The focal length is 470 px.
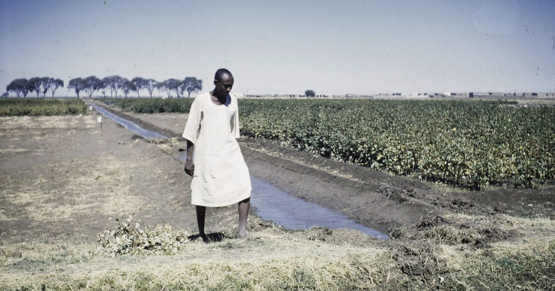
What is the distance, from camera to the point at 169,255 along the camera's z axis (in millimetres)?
4512

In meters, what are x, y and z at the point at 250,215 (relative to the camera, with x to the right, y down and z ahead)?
(-0.47, 1.23, 8.21)

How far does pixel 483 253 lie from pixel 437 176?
24.6 feet

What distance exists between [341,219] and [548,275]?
16.2ft

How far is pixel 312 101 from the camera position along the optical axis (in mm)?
55438

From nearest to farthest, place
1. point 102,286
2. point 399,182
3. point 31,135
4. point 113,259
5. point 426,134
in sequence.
point 102,286 → point 113,259 → point 399,182 → point 426,134 → point 31,135

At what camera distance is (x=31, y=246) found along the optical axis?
6.02 metres

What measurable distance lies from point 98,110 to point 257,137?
5797cm

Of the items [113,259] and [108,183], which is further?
[108,183]

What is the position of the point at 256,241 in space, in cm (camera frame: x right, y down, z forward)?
(-23, 105, 509)

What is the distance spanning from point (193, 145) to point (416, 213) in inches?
181

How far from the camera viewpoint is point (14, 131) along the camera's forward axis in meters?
28.3

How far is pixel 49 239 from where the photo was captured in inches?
256

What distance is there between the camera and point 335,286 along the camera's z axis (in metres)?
3.94

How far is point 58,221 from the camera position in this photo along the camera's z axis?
772 cm

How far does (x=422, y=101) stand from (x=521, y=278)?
60.1m

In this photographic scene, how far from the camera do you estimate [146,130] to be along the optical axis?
36562 millimetres

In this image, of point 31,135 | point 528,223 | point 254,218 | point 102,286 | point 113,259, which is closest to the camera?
point 102,286

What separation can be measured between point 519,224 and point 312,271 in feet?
12.5

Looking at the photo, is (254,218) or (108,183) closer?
(254,218)

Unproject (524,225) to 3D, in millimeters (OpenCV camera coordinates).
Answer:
(3346, 1084, 6312)

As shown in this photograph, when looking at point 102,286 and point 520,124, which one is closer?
point 102,286

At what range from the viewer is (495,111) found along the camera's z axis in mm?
26969
